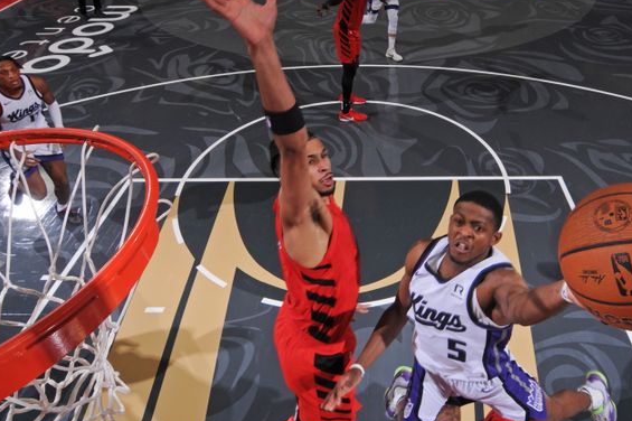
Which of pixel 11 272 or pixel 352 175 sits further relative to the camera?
pixel 352 175

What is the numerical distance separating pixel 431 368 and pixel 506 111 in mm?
5184

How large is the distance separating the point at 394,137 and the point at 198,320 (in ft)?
11.4

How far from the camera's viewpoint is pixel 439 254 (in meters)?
2.87

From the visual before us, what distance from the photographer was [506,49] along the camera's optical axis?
9099 mm

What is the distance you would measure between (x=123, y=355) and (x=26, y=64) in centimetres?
691

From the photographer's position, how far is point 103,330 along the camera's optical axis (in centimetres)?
316

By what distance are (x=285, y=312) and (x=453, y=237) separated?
3.11ft

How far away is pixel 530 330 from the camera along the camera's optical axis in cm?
427

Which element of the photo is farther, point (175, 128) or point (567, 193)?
point (175, 128)

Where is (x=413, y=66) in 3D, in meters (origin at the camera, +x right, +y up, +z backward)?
(1.54, 2.27, -8.70)

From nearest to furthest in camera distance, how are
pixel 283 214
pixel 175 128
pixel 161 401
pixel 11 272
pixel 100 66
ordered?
1. pixel 283 214
2. pixel 161 401
3. pixel 11 272
4. pixel 175 128
5. pixel 100 66

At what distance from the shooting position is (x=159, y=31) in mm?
10634

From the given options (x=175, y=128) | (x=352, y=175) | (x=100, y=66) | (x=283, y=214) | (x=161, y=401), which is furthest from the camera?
(x=100, y=66)

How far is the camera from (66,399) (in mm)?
3954

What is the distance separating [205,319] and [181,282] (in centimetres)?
53

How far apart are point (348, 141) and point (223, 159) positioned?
1519 millimetres

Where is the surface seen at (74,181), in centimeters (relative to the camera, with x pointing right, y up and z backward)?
(-269, 32, -652)

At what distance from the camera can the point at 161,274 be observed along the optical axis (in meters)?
5.10

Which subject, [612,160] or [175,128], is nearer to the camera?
[612,160]

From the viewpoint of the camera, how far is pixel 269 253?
17.3 ft

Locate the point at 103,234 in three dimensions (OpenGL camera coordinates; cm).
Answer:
(-204, -23, -560)

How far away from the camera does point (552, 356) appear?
403cm
